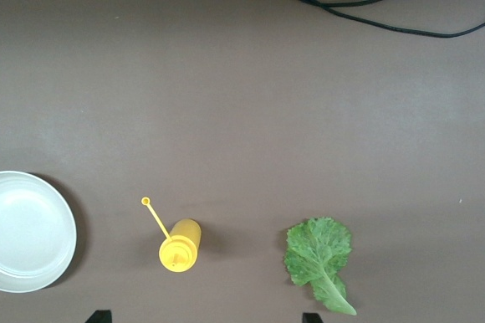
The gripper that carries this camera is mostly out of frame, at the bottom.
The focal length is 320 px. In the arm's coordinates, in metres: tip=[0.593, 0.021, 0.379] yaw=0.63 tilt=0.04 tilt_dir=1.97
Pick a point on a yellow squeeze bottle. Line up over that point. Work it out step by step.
Yellow squeeze bottle: at (177, 253)
Spot straight below the gripper: (220, 220)
Offset right in the image ≈ -0.051 m
Offset up in the image ≈ -0.019 m
Image right, in the arm's axes = (cos(yaw), sin(yaw)) = (cos(0.63), sin(0.63)) = (0.808, 0.589)
Image up, in the arm's axes = (-sin(yaw), cos(yaw)) = (-0.589, 0.808)
Move = offset right × image right + offset up × image up = -0.051 × (0.808, 0.589) + (-0.019) × (-0.589, 0.808) = (-0.030, -0.045) m
New position = tip + move = (0.593, 0.021) + (-0.030, -0.045) = (0.563, -0.024) m
Length of the move = √((-0.030)² + (-0.045)²) = 0.054 m
Already lined up (within 0.02 m)? 0.054 ≥ 0.02, so no
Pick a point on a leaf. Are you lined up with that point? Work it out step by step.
Leaf: at (319, 248)
Spot straight below the gripper: (220, 220)
Offset right in the image ≈ 0.160 m
Offset up in the image ≈ -0.047 m
Image right, in the arm's axes = (cos(yaw), sin(yaw)) = (cos(0.63), sin(0.63)) = (0.808, 0.589)
Image up, in the arm's axes = (-sin(yaw), cos(yaw)) = (-0.589, 0.808)
Move = offset right × image right + offset up × image up = 0.160 × (0.808, 0.589) + (-0.047) × (-0.589, 0.808) = (0.157, 0.056) m
New position = tip + move = (0.593, 0.021) + (0.157, 0.056) = (0.750, 0.077) m
Length of the move = √(0.157² + 0.056²) = 0.167 m
Lined up (within 0.02 m)? 0.167 ≥ 0.02, so no
